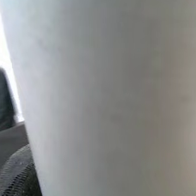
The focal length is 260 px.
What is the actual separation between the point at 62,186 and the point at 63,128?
0.01m

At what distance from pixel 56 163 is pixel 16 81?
1.9 centimetres

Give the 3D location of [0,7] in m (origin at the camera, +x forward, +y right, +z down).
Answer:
(0.053, -0.020, -0.018)

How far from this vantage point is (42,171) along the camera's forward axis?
0.189ft

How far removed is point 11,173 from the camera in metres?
0.07

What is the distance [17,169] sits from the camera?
0.07 m

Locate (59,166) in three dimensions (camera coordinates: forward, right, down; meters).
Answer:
(0.053, -0.008, 0.014)

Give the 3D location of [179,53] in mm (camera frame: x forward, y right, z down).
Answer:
(43, 14, -7)

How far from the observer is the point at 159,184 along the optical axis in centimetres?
5.1

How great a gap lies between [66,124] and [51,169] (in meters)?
0.01

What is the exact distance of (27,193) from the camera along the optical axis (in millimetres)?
64

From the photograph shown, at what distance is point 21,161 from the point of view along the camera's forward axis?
70 mm

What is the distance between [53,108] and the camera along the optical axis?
51mm

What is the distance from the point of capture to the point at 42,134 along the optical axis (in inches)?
2.11

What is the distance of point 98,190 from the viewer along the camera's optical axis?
5.2 centimetres
